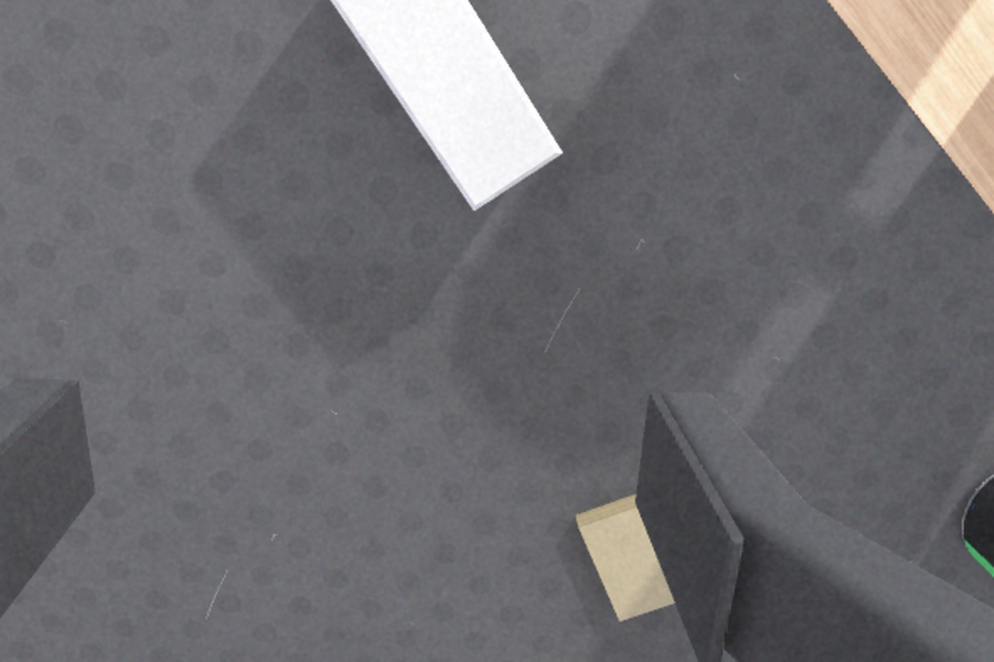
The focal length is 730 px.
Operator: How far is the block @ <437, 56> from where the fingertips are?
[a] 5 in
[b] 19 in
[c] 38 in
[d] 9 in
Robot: a
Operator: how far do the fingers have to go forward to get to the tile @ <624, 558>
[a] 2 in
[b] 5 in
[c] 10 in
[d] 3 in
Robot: b
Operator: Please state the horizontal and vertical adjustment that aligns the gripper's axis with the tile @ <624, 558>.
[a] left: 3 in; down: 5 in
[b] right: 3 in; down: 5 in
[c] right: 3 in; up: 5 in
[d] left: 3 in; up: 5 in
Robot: b
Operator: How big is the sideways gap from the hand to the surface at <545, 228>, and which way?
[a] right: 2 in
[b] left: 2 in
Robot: a
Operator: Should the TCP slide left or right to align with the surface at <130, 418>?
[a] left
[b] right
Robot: a
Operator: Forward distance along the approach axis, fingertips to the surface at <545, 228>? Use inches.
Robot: 6 in
